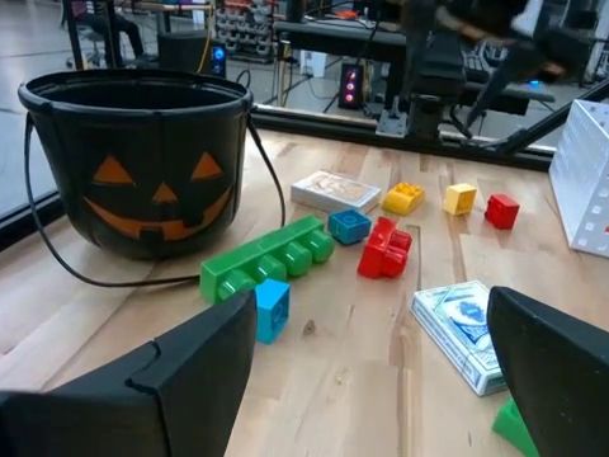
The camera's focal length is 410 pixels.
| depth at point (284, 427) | 242 mm |
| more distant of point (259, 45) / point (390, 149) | Point (259, 45) |
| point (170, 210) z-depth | 354 mm |
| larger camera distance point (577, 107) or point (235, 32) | Point (235, 32) |
